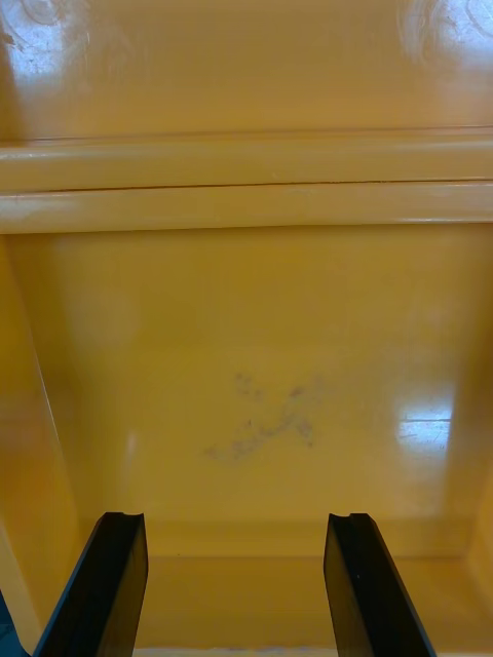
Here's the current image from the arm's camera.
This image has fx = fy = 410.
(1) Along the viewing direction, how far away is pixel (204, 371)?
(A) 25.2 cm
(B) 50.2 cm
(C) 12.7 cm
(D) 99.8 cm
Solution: (A)
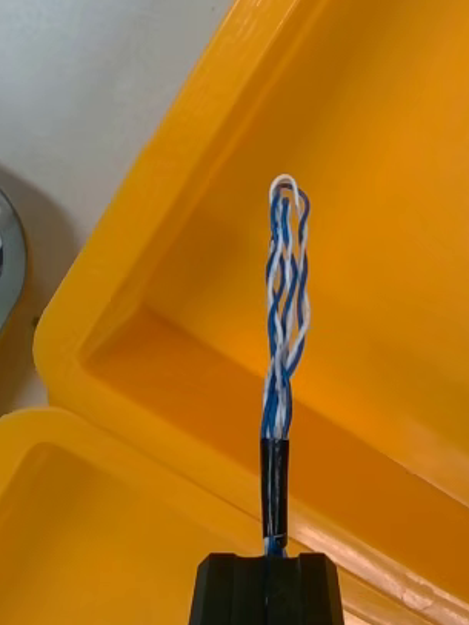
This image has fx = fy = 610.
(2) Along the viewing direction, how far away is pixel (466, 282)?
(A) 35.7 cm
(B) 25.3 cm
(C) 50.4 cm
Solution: (B)
